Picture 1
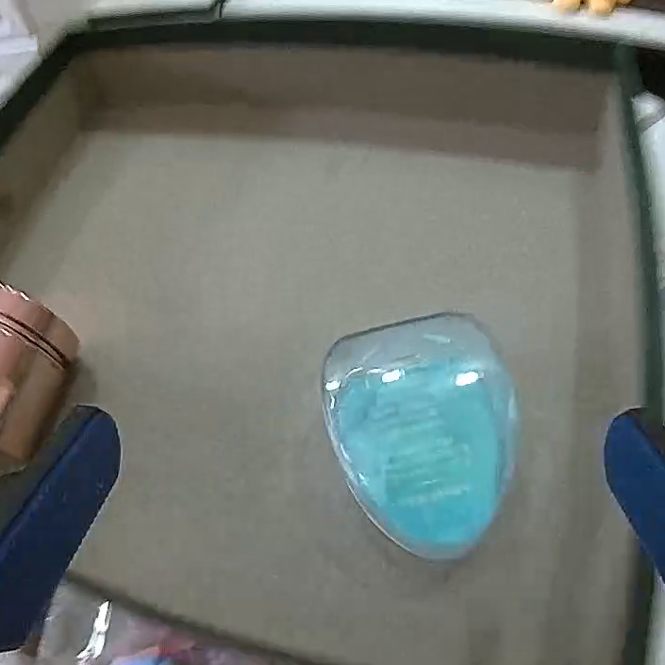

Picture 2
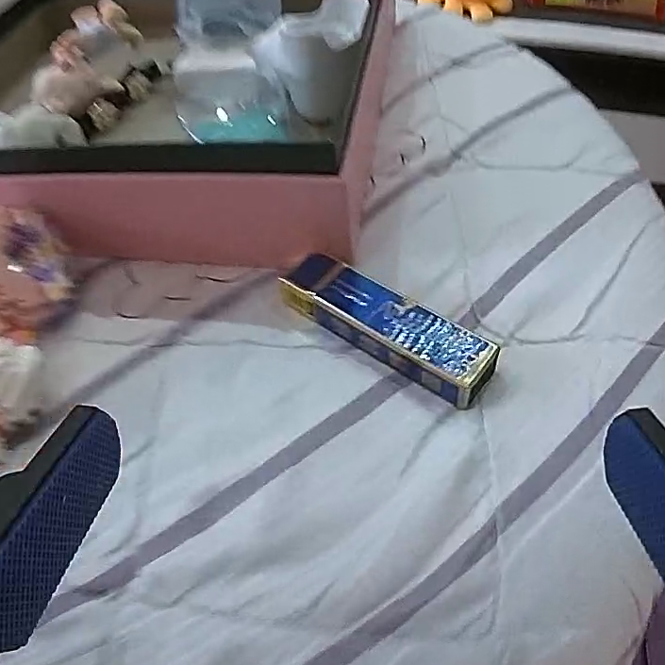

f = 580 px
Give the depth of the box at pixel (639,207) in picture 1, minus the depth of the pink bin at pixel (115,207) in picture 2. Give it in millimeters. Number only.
-48
